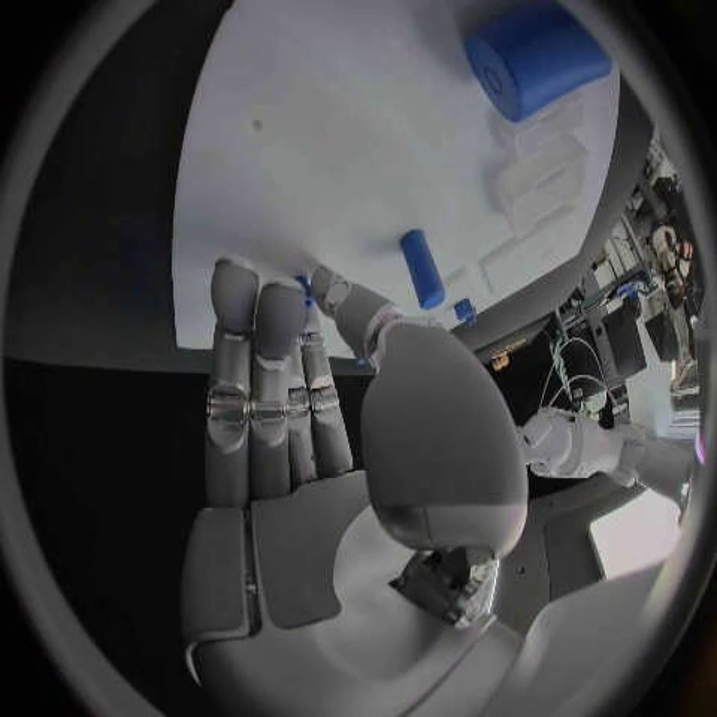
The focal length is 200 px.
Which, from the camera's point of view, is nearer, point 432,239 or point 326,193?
point 326,193

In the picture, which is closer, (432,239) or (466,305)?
(432,239)

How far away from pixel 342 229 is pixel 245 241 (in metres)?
0.056

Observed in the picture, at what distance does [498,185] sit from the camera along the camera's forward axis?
0.092m

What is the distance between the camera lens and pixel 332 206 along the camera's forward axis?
0.093m

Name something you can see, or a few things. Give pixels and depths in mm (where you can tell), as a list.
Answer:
- big cylinder (535, 60)
- pin (423, 269): 101 mm

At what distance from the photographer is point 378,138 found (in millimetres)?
67

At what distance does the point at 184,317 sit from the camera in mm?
123

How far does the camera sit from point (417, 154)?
75 millimetres

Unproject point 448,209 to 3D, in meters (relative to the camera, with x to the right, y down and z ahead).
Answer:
(0.063, -0.078, 0.109)

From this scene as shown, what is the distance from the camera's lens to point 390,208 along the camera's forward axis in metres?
0.102

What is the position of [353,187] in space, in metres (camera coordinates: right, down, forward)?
(0.000, -0.068, 0.086)

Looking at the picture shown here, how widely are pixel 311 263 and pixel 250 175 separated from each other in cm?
6.4

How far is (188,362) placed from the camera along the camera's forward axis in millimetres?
194

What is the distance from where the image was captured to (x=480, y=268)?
0.573 feet

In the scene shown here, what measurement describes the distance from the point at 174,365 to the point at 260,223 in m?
0.207

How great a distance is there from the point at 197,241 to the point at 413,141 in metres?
0.115
